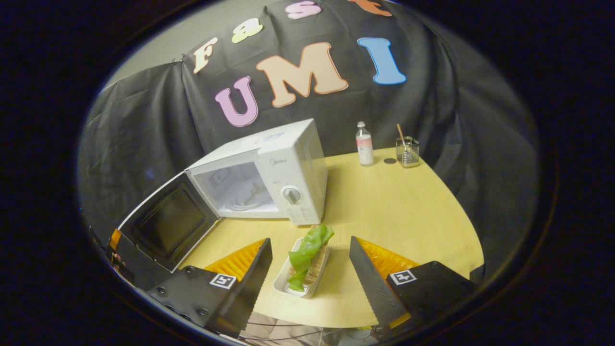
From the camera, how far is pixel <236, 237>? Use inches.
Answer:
approximately 15.8 inches
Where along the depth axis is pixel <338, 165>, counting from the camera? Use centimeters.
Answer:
approximately 68.5 centimeters
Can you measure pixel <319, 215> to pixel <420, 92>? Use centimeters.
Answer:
approximately 73.4 centimeters
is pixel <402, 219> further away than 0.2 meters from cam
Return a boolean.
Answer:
true
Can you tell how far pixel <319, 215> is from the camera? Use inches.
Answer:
approximately 14.5 inches
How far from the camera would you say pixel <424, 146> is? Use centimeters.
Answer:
approximately 62.9 centimeters
